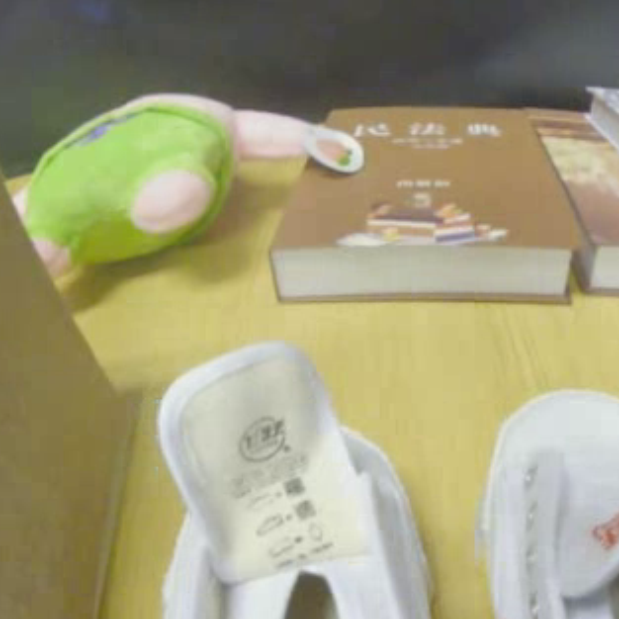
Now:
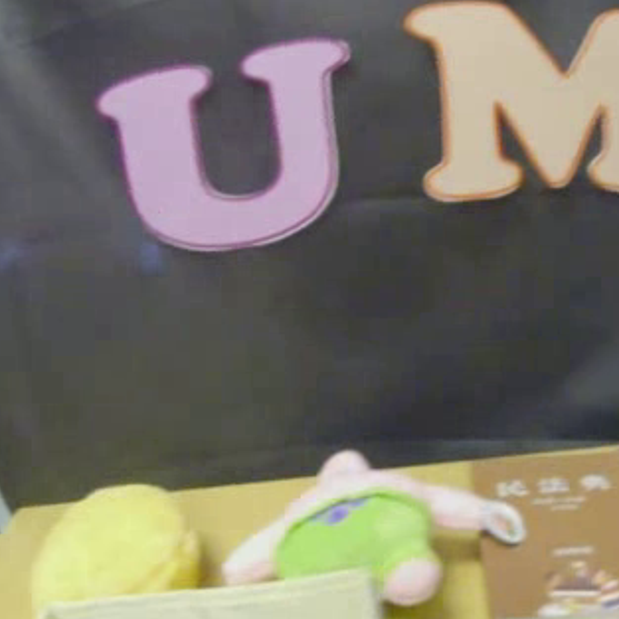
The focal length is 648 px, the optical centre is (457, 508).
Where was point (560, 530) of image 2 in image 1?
[414, 165]
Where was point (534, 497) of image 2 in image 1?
[397, 137]
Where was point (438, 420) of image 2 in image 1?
[320, 89]
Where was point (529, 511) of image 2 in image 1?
[379, 144]
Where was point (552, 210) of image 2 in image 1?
out of view
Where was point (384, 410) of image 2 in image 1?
[256, 80]
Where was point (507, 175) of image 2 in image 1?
out of view
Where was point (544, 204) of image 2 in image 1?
out of view
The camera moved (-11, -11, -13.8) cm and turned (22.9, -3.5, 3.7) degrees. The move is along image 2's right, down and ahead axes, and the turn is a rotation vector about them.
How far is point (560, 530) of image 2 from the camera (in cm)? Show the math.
Same point in image 1: (414, 165)
Lens distortion: too large to triangulate
Depth ≈ 59.3 cm
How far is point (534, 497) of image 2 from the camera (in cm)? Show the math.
Same point in image 1: (397, 137)
Lens distortion: too large to triangulate
Depth ≈ 65.0 cm
